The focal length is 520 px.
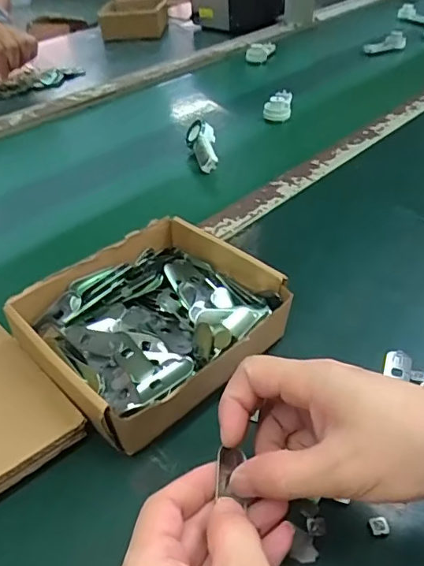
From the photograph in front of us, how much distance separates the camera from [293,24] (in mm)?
1084

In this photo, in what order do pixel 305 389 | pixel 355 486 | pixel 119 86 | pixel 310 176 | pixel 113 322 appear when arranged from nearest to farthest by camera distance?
pixel 355 486
pixel 305 389
pixel 113 322
pixel 310 176
pixel 119 86

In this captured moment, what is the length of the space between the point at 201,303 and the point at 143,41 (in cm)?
82.1

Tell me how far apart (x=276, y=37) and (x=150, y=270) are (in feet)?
2.54

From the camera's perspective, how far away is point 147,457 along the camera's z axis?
1.082ft

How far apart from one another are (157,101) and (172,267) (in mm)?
507

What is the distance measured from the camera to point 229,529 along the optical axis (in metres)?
0.22

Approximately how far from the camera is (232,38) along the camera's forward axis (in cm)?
103.3

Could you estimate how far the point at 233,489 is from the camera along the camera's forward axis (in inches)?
10.07

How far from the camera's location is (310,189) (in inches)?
23.81

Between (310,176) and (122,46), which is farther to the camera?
(122,46)

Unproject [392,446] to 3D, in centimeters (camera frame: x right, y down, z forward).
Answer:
(8.0, 7.3, 22.6)

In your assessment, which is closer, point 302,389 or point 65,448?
point 302,389

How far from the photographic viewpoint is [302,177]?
610 millimetres

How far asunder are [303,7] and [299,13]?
0.02m

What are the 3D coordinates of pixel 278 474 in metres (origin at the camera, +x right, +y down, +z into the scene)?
(0.031, 0.090, 0.238)

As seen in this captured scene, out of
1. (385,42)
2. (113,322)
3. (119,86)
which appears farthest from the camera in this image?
(385,42)

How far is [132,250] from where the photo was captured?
1.431 feet

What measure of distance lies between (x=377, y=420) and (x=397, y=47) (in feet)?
3.26

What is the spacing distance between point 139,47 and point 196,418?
90.6 cm

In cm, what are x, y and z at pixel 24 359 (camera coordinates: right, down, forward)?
(-13.7, 5.6, 37.7)

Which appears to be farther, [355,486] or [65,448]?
[65,448]

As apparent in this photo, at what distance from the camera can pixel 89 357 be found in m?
0.38
